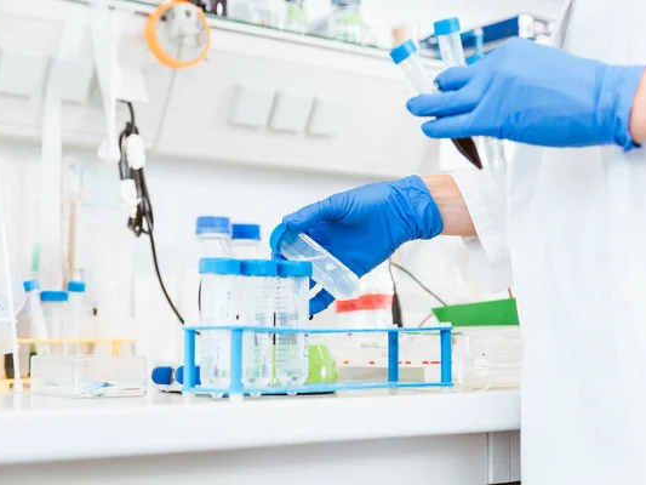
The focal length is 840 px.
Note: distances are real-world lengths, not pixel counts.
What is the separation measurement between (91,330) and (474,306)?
0.72 m

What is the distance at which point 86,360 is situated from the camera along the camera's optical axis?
1.04 metres

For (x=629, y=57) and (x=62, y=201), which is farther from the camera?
(x=62, y=201)

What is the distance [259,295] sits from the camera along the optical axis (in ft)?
3.33

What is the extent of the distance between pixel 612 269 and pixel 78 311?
0.97 metres

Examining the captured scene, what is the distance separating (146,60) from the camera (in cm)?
166

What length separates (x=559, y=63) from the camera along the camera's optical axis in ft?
3.15

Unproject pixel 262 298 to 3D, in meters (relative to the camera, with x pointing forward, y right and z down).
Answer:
(1.02, -0.07, 0.07)

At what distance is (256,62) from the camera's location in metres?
1.79

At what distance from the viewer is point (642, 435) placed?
2.96ft

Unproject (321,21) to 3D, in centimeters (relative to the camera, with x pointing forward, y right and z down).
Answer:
(191, 0, -50)

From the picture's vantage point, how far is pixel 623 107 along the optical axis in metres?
0.91

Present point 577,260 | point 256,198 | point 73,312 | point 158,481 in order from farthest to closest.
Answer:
1. point 256,198
2. point 73,312
3. point 577,260
4. point 158,481

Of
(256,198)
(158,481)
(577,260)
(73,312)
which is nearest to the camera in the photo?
(158,481)

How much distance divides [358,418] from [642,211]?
15.8 inches

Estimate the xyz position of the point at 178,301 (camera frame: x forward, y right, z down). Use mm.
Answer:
(1784, -306, 125)

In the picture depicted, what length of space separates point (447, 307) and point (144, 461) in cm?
83

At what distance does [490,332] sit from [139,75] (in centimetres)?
87

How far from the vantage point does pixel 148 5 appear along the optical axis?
1.63 m

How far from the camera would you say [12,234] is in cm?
151

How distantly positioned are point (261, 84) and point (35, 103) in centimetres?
46

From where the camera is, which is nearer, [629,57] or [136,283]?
[629,57]
